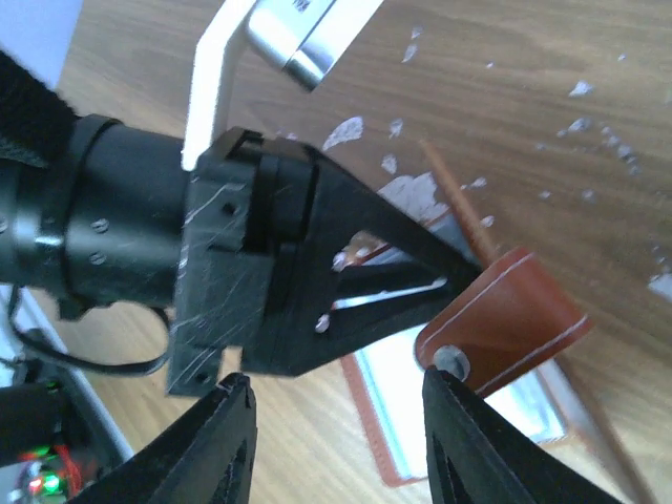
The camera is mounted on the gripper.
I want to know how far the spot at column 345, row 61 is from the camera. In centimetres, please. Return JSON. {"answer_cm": 23.3}
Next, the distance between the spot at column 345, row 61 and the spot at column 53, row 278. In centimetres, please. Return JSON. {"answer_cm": 18.6}
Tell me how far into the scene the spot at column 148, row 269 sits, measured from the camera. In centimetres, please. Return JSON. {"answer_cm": 11.7}
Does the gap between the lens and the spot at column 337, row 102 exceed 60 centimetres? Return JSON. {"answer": false}
